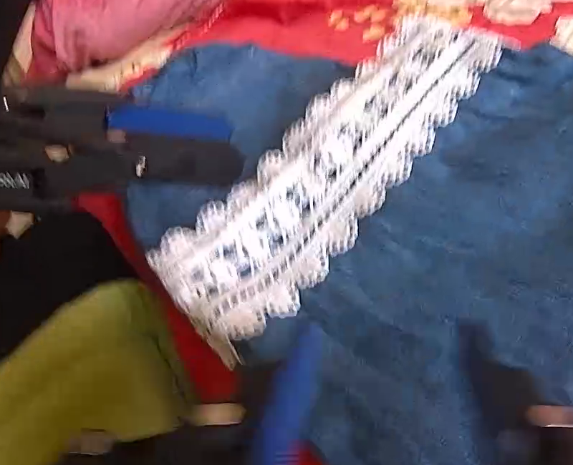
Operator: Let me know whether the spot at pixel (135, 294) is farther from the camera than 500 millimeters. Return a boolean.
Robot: false
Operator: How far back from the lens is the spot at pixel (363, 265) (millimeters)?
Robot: The camera is 177 millimeters from the spot at pixel (363, 265).
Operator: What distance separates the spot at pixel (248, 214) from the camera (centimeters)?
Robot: Approximately 20.0 centimeters.
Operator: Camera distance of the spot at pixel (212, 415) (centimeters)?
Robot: 8.6 centimeters from the camera.
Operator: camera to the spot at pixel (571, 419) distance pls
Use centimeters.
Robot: Roughly 6.7 centimeters.
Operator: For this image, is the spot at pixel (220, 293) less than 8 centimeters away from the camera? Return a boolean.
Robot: false
